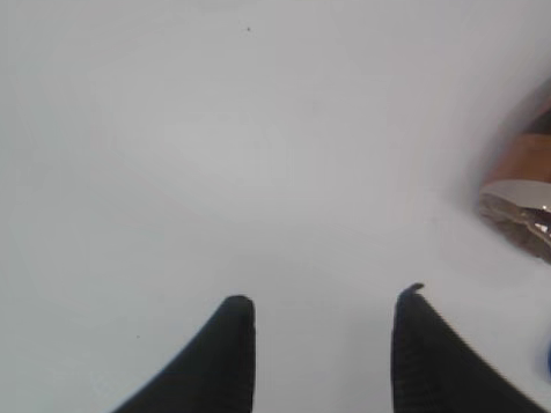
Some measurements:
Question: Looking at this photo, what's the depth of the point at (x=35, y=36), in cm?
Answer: 29.9

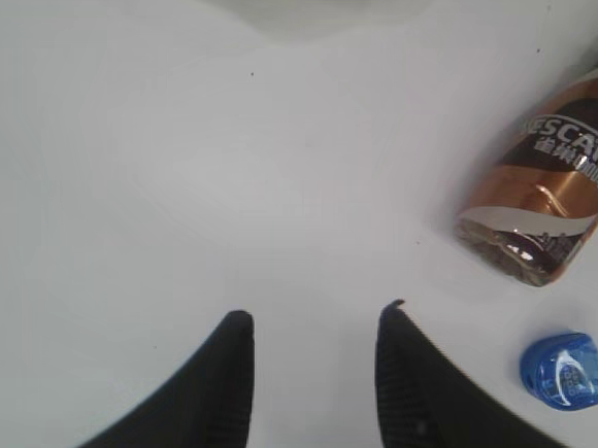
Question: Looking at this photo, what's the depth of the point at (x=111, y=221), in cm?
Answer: 29.1

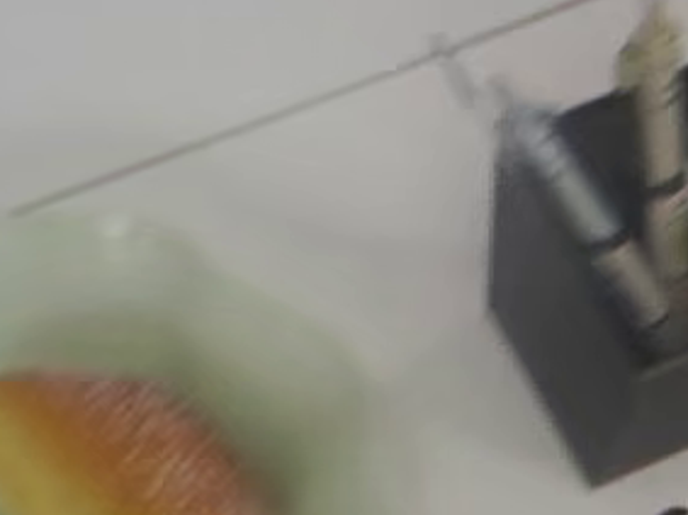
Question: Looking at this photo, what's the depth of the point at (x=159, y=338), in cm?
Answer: 34.8

